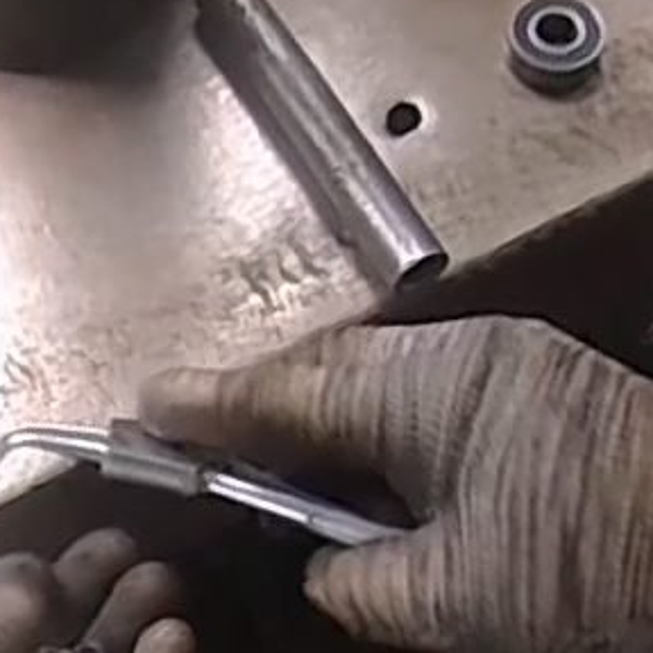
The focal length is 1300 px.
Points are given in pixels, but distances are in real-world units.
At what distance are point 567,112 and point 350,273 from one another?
0.103m

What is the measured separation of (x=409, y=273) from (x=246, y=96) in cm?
9.7

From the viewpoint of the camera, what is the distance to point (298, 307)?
1.457 feet

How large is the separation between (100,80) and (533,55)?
15.5 cm

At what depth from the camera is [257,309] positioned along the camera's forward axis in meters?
0.441

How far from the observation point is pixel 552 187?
0.474 metres

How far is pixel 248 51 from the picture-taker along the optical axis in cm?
47.0

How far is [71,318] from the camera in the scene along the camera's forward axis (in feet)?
1.432

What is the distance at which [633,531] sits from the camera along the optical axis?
301mm

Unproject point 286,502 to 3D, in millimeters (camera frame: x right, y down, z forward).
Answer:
(-10, 46, 339)

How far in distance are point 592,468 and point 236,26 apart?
9.40 inches

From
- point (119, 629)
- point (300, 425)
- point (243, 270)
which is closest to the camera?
point (300, 425)

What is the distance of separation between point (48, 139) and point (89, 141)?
0.015 m

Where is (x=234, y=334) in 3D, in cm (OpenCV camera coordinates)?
(-3.1, 0.3, 43.6)

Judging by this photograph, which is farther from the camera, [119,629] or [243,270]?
[243,270]

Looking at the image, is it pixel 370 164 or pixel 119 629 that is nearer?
pixel 119 629

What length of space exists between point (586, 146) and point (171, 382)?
205 mm

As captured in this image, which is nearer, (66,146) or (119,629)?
(119,629)

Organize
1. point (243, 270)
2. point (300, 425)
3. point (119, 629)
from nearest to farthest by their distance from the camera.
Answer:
1. point (300, 425)
2. point (119, 629)
3. point (243, 270)

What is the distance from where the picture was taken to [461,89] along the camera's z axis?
0.492 m

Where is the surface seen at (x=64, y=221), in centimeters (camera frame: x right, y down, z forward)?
(-9.2, -3.7, 45.5)

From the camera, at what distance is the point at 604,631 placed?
301 mm

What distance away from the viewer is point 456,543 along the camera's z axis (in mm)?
308
